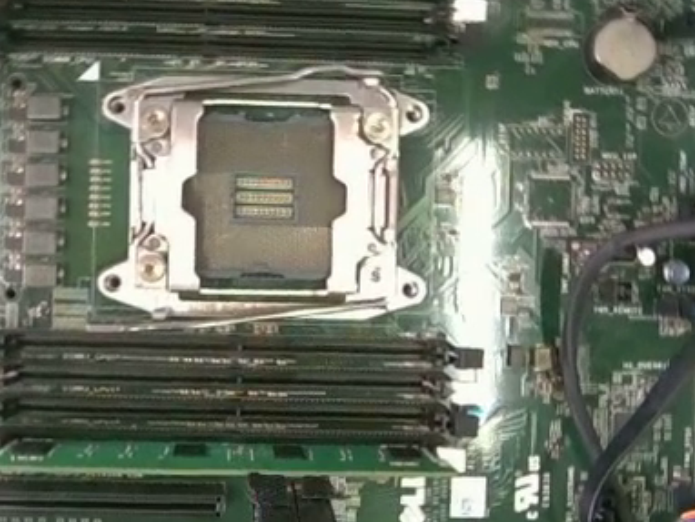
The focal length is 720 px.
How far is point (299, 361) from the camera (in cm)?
22.8
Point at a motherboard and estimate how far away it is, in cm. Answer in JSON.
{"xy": [199, 200], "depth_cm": 22.6}
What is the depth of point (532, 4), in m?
0.233
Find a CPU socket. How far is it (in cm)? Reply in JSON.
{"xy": [264, 177], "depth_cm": 22.7}
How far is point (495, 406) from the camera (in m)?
0.231
